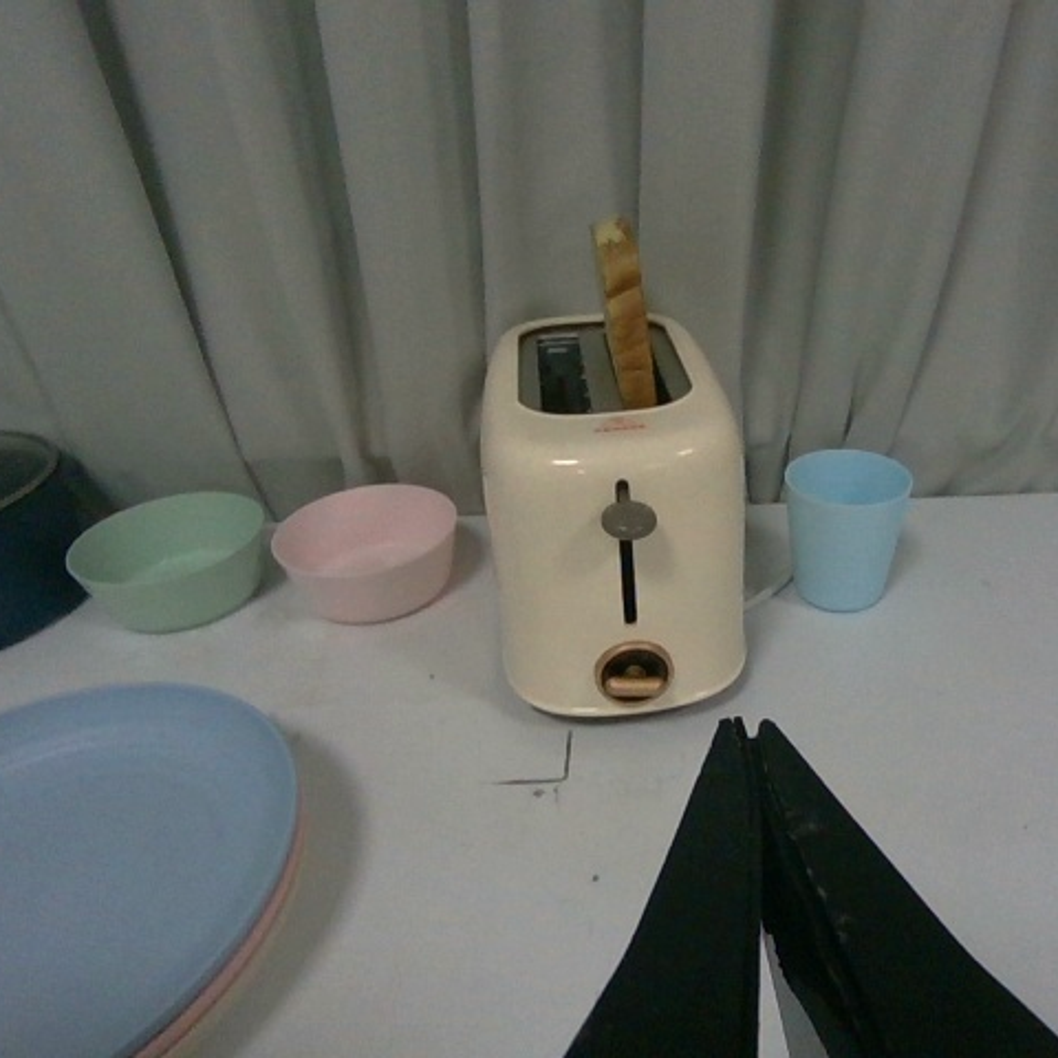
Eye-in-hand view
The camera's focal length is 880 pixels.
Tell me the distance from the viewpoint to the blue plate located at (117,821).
Roughly 41.3 cm from the viewpoint.

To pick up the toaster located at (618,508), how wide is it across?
Just about 12.5 cm.

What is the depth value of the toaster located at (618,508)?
The toaster located at (618,508) sits about 39.0 cm away.

